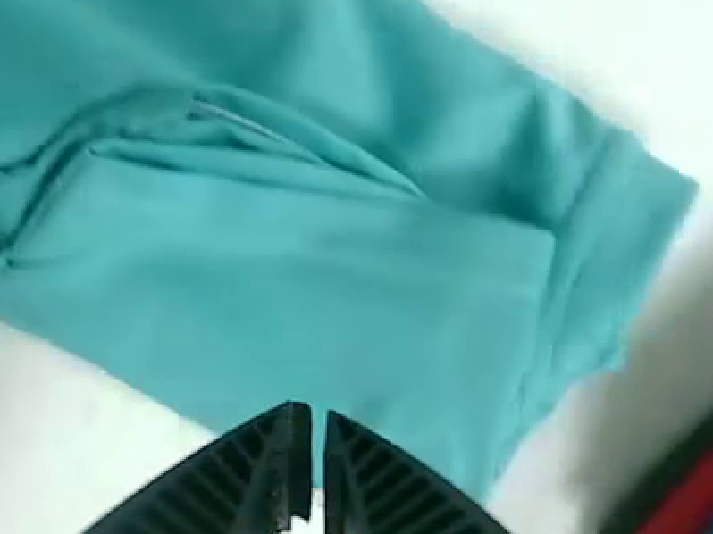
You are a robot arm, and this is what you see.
The depth at pixel [356, 306] is 19.4 centimeters.
In this image, the depth of pixel [195, 318] is roughly 20.0 centimeters.
From the viewpoint of this photo, pixel [229, 411] is 20.2 centimeters away.
The depth at pixel [592, 77] is 21.2 centimeters.
The distance between the camera and pixel [79, 136] comes out to 19.3 centimeters.
